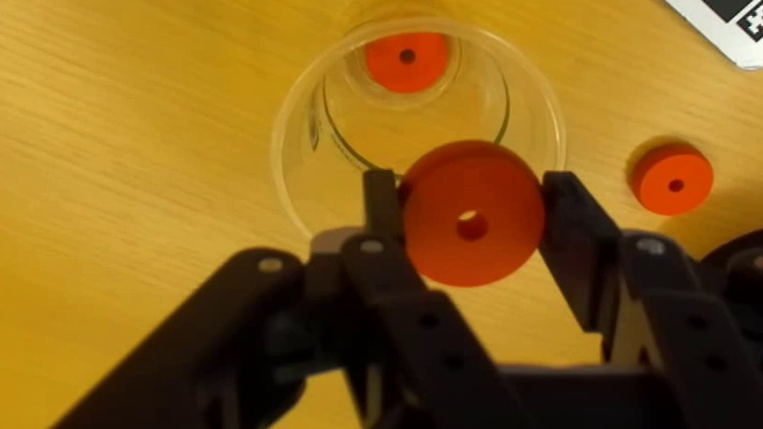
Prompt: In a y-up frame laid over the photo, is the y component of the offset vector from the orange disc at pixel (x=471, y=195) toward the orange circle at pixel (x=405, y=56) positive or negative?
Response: positive

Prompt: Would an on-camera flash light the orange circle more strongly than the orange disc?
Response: no

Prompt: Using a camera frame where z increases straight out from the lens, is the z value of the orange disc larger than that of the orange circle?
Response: no

